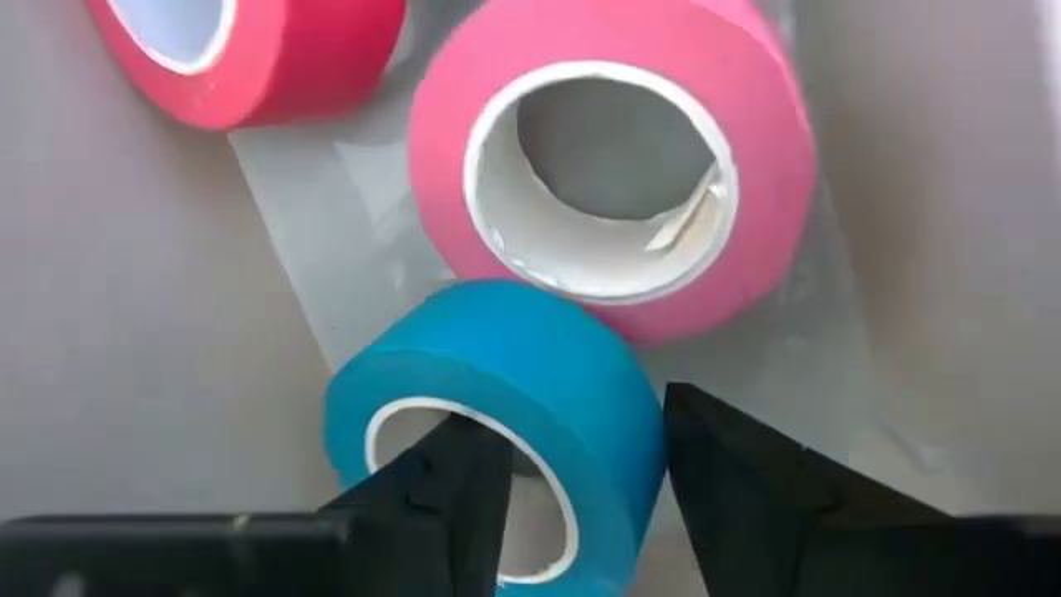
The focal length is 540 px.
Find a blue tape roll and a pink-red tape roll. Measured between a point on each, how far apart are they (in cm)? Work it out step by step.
Blue tape roll: at (499, 349), depth ≈ 8.2 cm
Pink-red tape roll: at (668, 272), depth ≈ 8.9 cm
Difference in the image plane ≈ 3.0 cm
Depth difference = 8.9 − 8.2 = 0.7 cm
Total distance = √(difference in the image plane² + depth difference²) = √(3.0² + 0.7²) = 3.1 cm
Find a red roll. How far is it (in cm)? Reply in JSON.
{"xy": [237, 63], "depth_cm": 8.6}
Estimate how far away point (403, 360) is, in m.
0.08
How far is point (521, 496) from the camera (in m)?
0.10
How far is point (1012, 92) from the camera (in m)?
0.10
